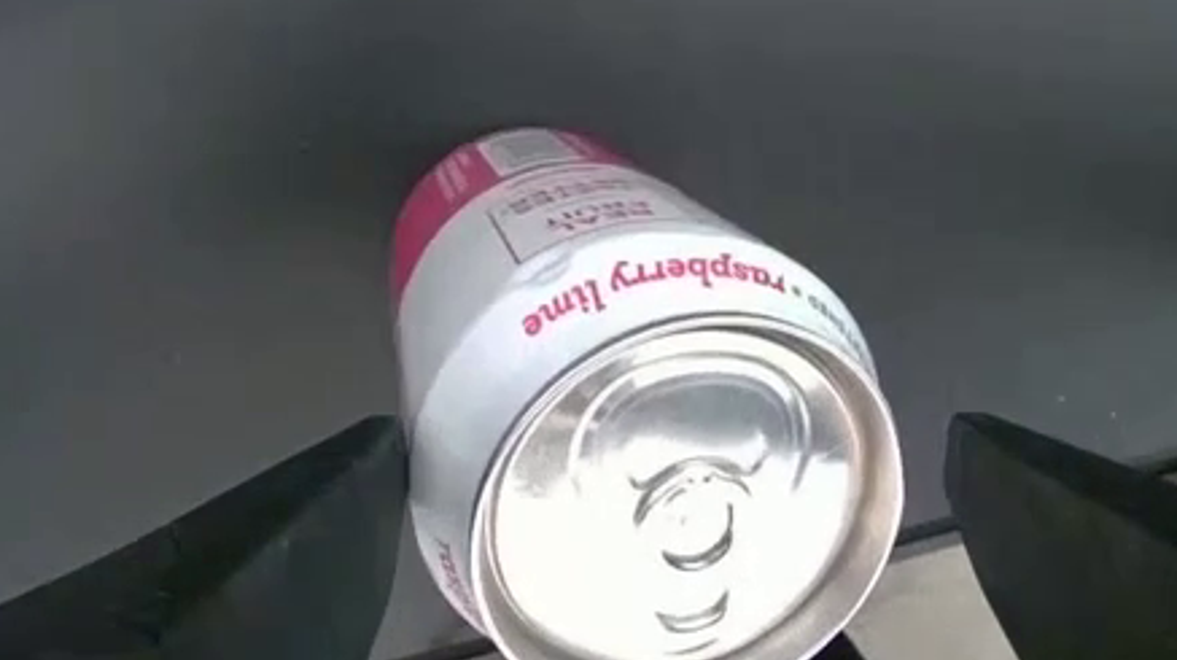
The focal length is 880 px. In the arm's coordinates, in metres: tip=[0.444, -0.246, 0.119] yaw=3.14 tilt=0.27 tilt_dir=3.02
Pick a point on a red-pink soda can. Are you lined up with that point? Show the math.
Red-pink soda can: pixel (645, 480)
Going straight down, the gripper lands at: (678, 454)
Offset right in the image ≈ -0.006 m
Offset up in the image ≈ 0.000 m
Image right, in the arm's axes = (cos(yaw), sin(yaw)) = (cos(3.14), sin(3.14)) = (-1.000, 0.002)
Image up, in the arm's axes = (-sin(yaw), cos(yaw)) = (-0.002, -1.000)
Move = offset right · image right + offset up · image up = -0.006 · (-1.000, 0.002) + 0.000 · (-0.002, -1.000) = (0.006, 0.000) m
New position = tip + move = (0.444, -0.246) + (0.006, 0.000) = (0.450, -0.246) m
Length of the move = √(0.006² + 0.000²) = 0.006 m
Lined up (within 0.02 m)? 0.006 < 0.02, so yes
